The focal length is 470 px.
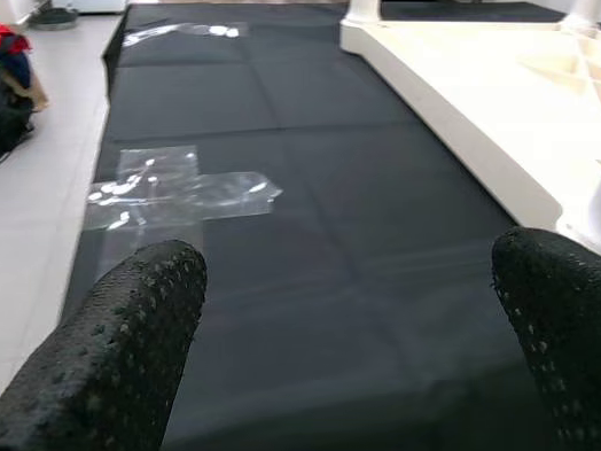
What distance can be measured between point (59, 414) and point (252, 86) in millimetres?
501

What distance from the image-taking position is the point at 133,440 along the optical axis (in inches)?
2.63

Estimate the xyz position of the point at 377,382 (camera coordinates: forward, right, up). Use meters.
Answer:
(0.214, 0.035, -0.072)

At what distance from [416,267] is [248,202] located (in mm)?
125

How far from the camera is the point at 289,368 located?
21.6cm

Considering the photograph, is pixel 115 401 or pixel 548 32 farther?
pixel 548 32

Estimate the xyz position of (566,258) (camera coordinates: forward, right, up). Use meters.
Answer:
(0.078, 0.045, -0.006)

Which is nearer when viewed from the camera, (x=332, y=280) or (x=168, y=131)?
(x=332, y=280)

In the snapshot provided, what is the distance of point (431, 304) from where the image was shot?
0.815ft

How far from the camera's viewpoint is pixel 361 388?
211 millimetres

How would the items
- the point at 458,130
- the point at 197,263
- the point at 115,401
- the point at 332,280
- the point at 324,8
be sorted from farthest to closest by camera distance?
the point at 324,8, the point at 458,130, the point at 332,280, the point at 197,263, the point at 115,401

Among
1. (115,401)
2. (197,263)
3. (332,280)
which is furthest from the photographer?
(332,280)

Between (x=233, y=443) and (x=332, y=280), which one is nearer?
(x=233, y=443)

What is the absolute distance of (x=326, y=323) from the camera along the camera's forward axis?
0.238 meters

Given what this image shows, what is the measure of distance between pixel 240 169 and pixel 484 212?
0.184 meters

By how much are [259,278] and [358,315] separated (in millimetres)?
58

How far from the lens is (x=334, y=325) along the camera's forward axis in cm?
23.7

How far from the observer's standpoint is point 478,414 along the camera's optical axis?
0.669ft

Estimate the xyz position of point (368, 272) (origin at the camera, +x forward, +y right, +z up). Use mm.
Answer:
(270, 40, -27)

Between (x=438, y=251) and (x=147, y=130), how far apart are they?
274 millimetres

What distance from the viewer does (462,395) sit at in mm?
209

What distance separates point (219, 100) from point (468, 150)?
0.848 ft

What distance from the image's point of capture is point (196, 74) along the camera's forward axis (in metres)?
0.550
